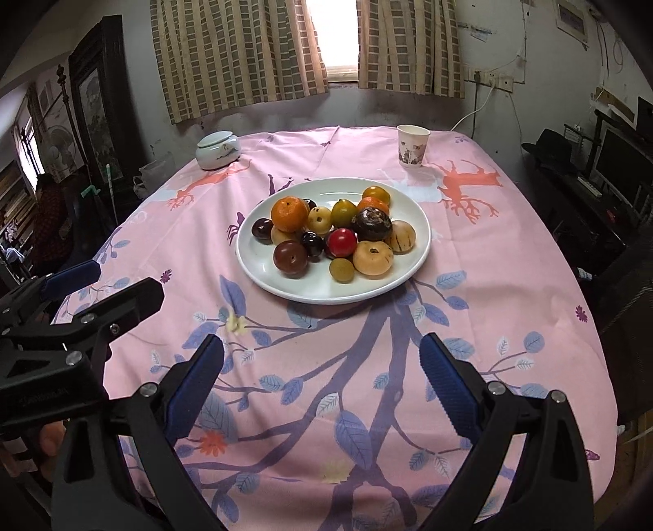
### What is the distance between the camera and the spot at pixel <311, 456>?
16.3 cm

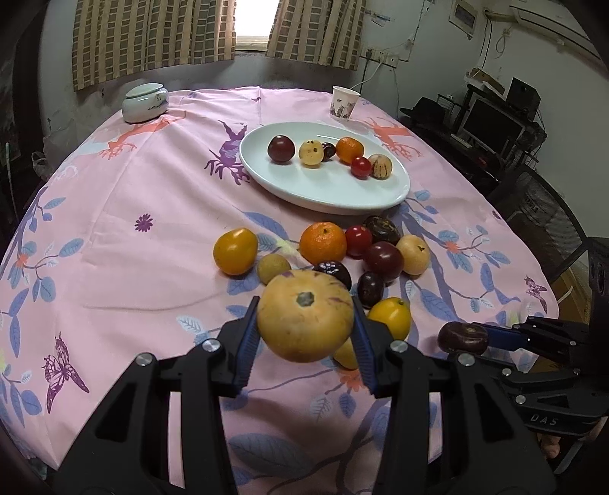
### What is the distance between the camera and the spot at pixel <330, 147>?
34.7 cm

